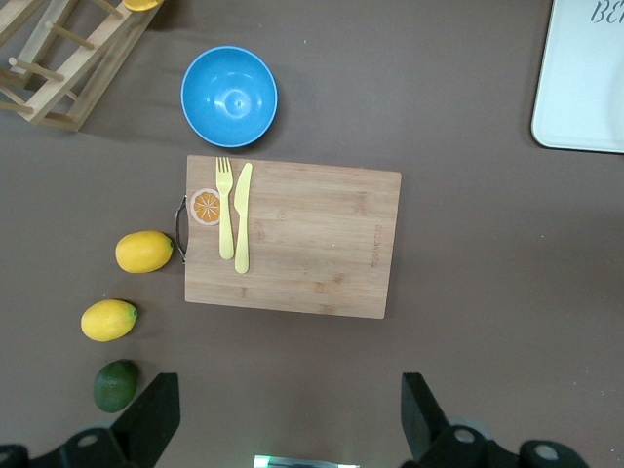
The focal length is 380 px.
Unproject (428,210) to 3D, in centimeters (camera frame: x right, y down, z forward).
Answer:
(18.0, -4.5, 59.8)

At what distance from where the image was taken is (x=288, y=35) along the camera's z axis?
0.556 m

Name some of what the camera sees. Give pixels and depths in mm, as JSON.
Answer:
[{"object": "cutting board", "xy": [313, 240], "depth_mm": 596}]

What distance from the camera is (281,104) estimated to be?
57.3 centimetres

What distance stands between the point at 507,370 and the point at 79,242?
749mm

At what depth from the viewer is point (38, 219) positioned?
608mm

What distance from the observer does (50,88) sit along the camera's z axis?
1.632 ft

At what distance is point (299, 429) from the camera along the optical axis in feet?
2.197

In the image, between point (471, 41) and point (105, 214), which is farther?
point (105, 214)

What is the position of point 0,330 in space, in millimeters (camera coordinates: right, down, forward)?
(-540, 157, 644)

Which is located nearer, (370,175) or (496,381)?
(370,175)

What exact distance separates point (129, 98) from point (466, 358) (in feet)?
2.257

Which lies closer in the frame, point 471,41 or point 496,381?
point 471,41

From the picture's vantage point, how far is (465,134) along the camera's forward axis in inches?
22.71

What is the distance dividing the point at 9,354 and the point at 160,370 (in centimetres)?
26.4

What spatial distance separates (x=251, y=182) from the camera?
58.1 cm

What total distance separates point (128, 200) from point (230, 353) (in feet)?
0.995

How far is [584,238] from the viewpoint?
1.976 ft
